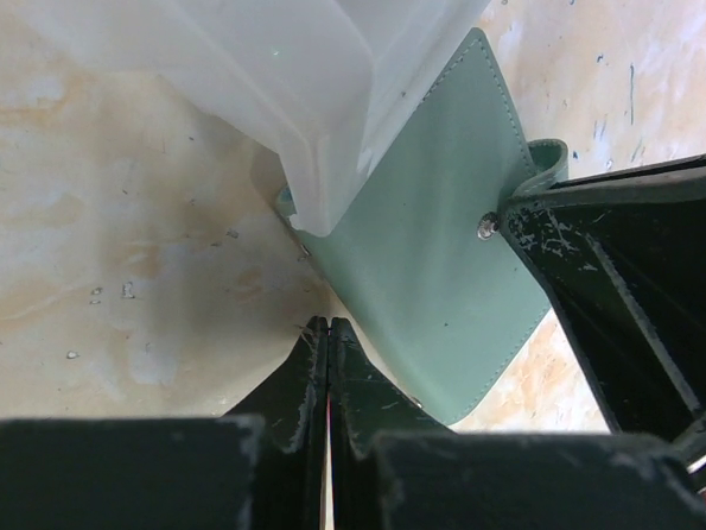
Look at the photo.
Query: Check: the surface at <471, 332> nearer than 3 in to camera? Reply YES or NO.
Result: NO
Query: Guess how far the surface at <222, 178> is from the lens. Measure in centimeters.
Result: 12.3
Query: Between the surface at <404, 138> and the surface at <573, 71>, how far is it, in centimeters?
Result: 9.3
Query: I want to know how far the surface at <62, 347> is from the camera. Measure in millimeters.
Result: 113
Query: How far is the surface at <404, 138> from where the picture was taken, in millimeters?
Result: 132
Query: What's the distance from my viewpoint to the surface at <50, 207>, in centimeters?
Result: 10.3
